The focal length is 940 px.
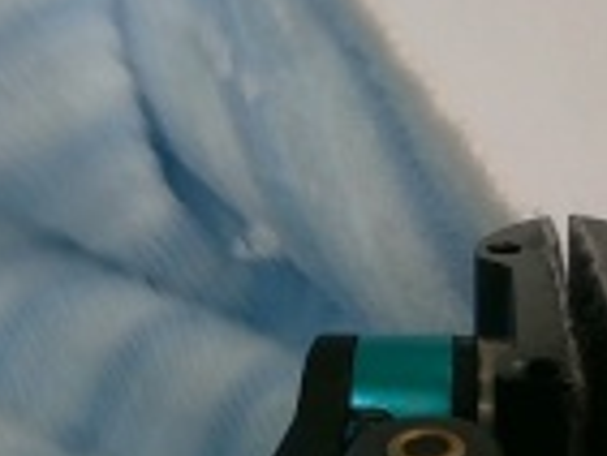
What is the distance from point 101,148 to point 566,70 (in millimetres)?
94

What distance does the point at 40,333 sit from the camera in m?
0.157

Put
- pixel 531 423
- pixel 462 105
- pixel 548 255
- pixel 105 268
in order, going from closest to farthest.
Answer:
pixel 531 423 < pixel 548 255 < pixel 105 268 < pixel 462 105

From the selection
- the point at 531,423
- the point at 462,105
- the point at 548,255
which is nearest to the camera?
the point at 531,423

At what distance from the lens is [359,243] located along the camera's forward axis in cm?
16.6

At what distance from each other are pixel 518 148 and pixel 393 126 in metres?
0.026

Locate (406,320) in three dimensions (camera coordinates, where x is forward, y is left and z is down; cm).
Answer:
(15.9, -1.8, 1.6)

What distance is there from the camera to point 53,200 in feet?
0.545

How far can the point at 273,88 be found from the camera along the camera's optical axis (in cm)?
17.8

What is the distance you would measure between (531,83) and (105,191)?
0.087 metres

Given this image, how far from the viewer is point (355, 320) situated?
0.163 meters

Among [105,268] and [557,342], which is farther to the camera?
[105,268]

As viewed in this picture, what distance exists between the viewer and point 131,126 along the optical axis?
0.570 feet

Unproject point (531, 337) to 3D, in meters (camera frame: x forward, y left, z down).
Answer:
(0.083, -0.021, 0.010)

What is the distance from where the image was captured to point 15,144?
170 millimetres

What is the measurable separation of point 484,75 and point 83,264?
86 millimetres

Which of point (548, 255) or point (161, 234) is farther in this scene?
point (161, 234)

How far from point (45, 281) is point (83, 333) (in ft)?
0.036

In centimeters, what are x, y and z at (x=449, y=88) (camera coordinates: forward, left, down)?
(18.7, -3.0, -2.8)

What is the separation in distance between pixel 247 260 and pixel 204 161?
20mm

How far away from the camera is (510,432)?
78mm

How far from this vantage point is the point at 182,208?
170 millimetres

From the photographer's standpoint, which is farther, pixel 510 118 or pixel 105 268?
pixel 510 118
